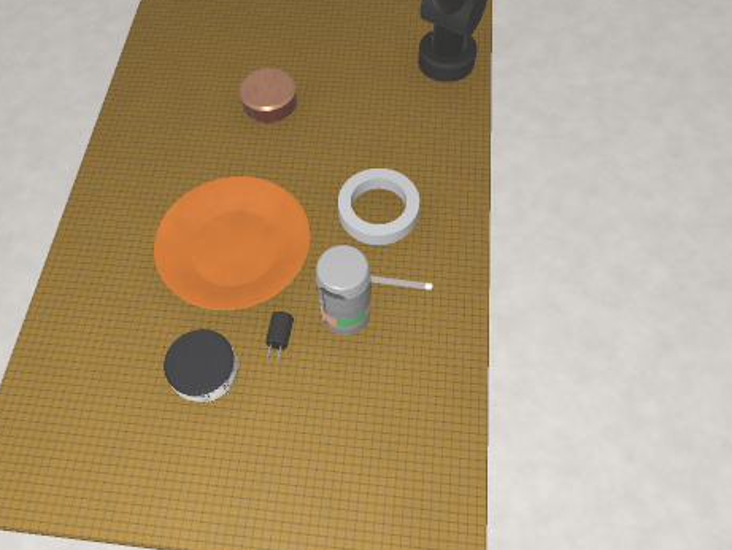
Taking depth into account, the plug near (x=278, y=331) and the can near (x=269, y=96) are 378 mm apart.
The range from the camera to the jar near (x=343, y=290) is 712 mm.
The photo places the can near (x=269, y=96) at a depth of 968 mm.
